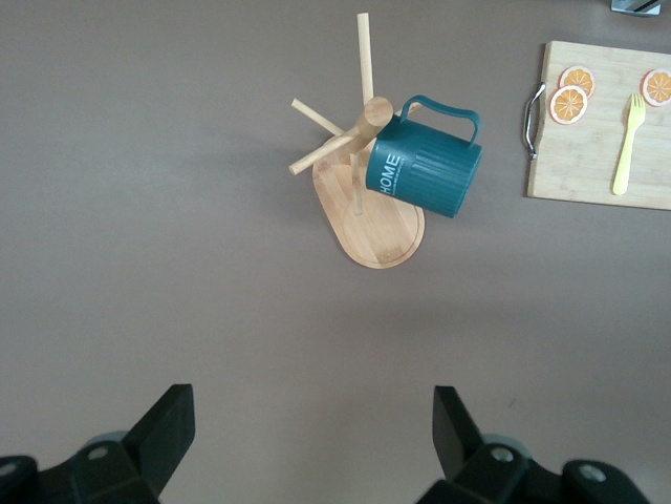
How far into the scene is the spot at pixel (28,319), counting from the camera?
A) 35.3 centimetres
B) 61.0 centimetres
B

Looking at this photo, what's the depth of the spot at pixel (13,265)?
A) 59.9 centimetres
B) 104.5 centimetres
A

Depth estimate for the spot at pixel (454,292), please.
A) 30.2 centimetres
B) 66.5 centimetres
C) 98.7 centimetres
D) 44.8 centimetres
B

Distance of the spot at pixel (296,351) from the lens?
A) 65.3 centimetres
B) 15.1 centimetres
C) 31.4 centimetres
A

